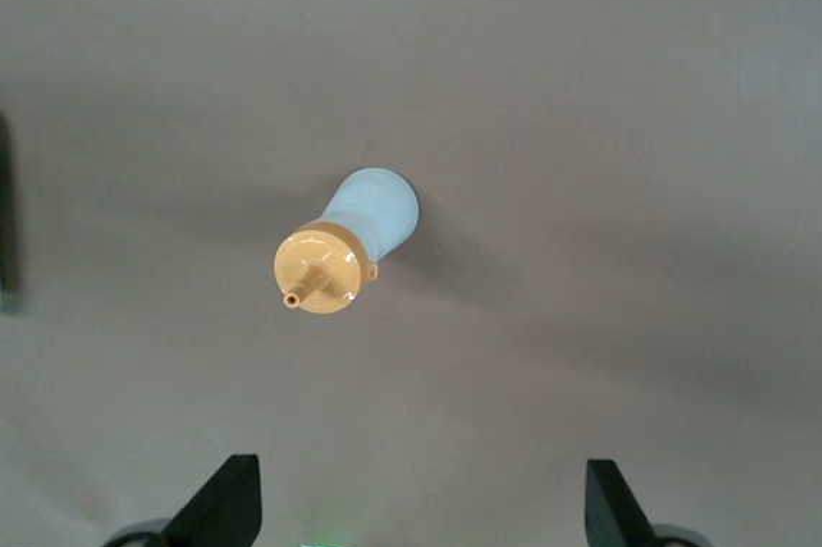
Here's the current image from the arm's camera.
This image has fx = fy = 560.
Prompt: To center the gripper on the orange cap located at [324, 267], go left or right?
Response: left

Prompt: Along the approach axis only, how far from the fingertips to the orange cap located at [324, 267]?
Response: About 16.6 cm along the axis.

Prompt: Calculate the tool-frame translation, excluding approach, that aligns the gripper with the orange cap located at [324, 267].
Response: Shift 6.9 cm to the left and 4.2 cm up.

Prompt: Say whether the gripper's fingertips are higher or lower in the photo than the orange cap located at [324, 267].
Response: The gripper's fingertips are lower in the photo.

